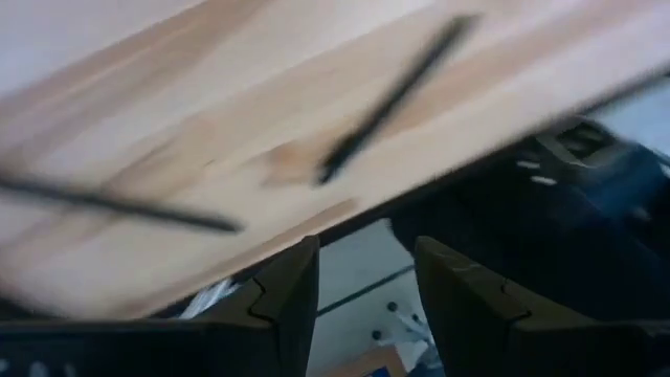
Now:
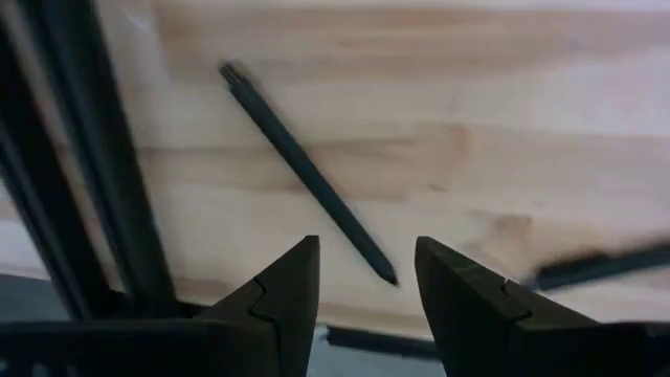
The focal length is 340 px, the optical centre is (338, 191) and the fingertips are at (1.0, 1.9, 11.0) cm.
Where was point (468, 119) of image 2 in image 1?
[200, 107]
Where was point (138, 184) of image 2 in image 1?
out of view
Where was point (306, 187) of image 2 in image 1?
[122, 212]
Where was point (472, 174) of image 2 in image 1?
[229, 139]
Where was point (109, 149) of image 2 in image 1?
out of view
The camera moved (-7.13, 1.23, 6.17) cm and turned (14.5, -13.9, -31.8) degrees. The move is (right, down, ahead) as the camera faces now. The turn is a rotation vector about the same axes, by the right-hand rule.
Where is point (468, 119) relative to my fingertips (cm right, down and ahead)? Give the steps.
In image 1: (200, 107)
Lens distortion: small
Corrected for the turn = (200, 107) rotated by (-14.5, 13.9, 31.8) degrees = (325, 160)
Parallax in x = 325 - 468 = -143 px
Pixels from centre = 325 - 338 = -13 px
Depth = (focal length * move right - pixels from centre * move ahead) / parallax = (340 * (-7.13) - (-13) * 6.17) / (-143) = (-2424.2 - (-80.21)) / (-143) = -2343.99 / (-143) = 16.4 cm
Right of the camera = (x - centre x) * depth / focal length = (468 - 338) * 16.4 / 340 = 6.3 cm
Down from the camera = (y - centre y) * depth / focal length = (119 - 191) * 16.4 / 340 = -3.5 cm
Offset = (right, down, depth) - fingertips = (6.3, -3.5, 16.4) - (1.0, 1.9, 11.0) = (5.3, -5.4, 5.4) cm
Between the fingers? no
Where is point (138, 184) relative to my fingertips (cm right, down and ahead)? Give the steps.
In image 1: out of view, so can't triangulate
Estimated depth: about 20.5 cm
Right of the camera = (x - centre x) * depth / focal length = (138 - 338) * 20.5 / 340 = -12.1 cm
Down from the camera = (y - centre y) * depth / focal length = (184 - 191) * 20.5 / 340 = -0.4 cm
Offset = (right, down, depth) - fingertips = (-12.1, -0.4, 20.5) - (1.0, 1.9, 11.0) = (-13.1, -2.3, 9.5) cm
Between the fingers? no
